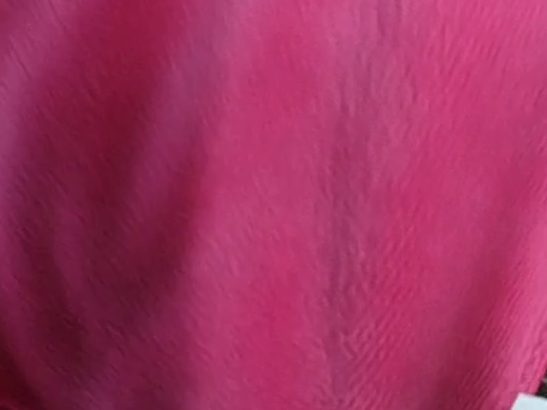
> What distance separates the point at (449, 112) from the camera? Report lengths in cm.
8.8 centimeters
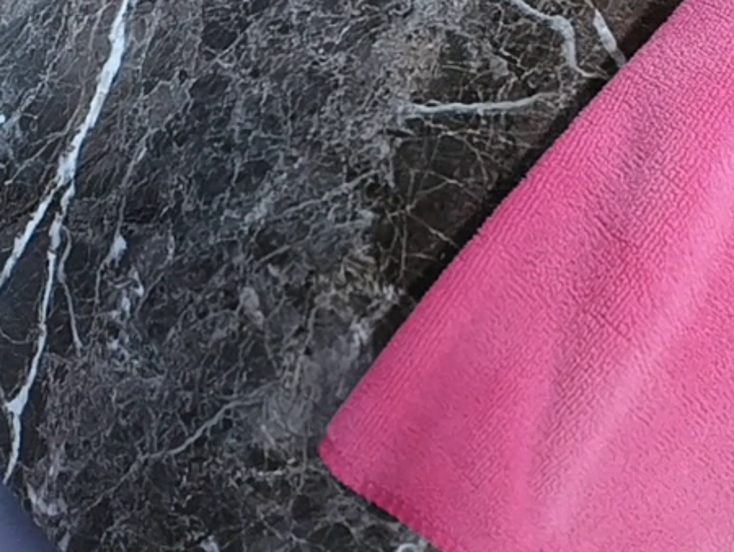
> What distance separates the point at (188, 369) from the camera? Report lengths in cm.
16.7 centimeters
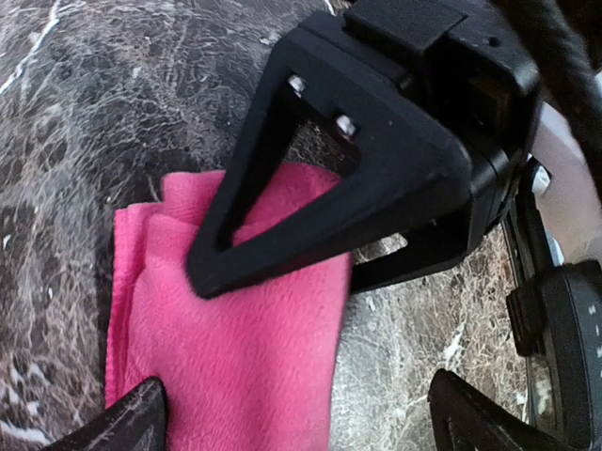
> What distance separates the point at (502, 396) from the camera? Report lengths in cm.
17.1 centimeters
